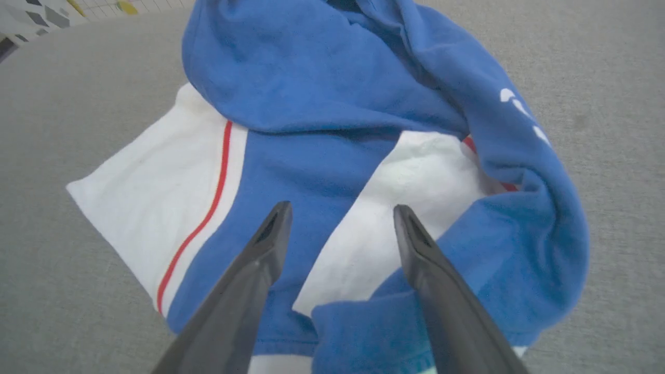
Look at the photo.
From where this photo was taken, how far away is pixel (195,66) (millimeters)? 144
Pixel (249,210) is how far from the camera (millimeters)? 151
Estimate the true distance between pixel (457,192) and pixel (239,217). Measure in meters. 0.119
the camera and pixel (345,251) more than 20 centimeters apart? no
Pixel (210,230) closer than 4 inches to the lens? no
